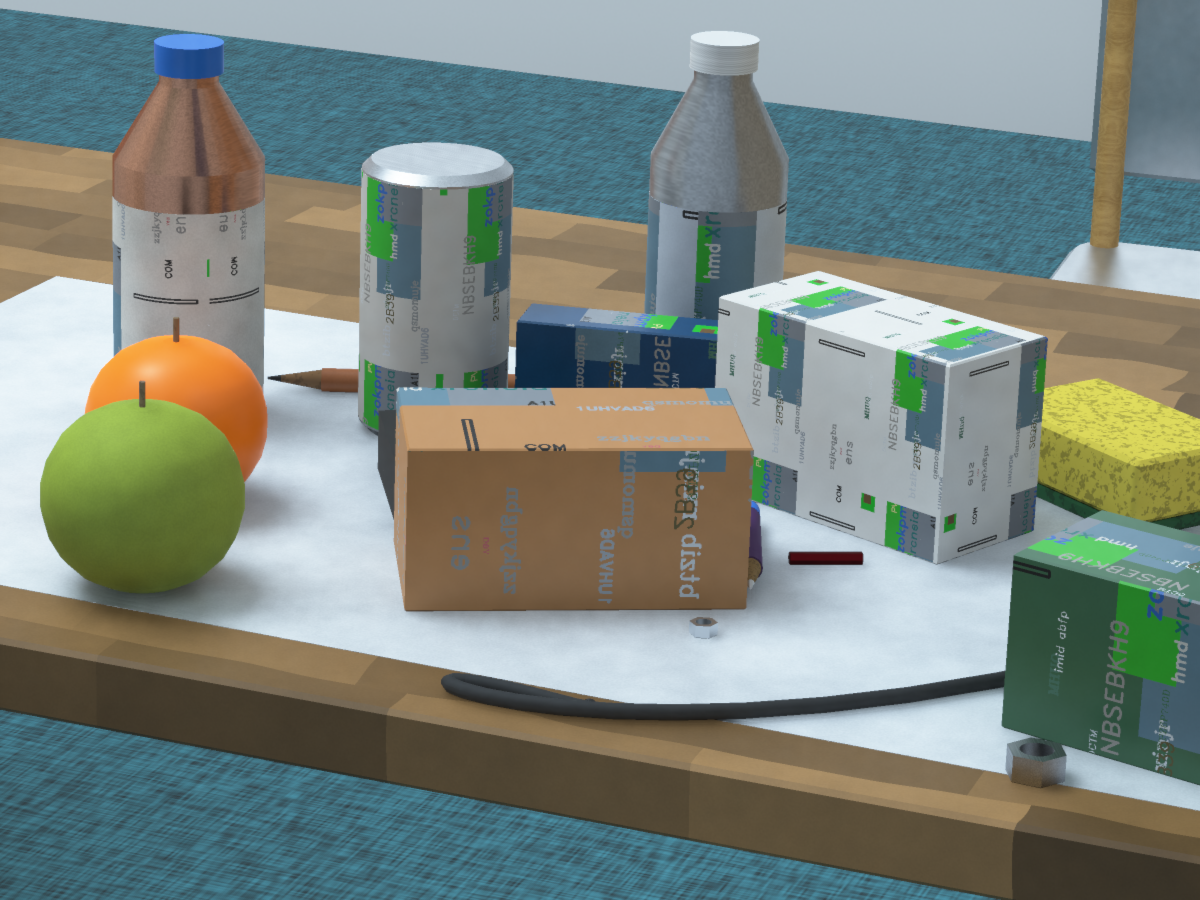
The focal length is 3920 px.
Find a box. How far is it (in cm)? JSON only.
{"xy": [571, 499], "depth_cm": 151.4}
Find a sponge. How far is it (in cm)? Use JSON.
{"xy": [1118, 455], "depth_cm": 162.9}
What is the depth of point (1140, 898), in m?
1.34
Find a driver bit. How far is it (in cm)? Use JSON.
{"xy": [825, 558], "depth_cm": 158.7}
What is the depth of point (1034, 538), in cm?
162.8
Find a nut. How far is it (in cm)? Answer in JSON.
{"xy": [703, 627], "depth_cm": 150.5}
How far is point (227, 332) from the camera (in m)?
1.71
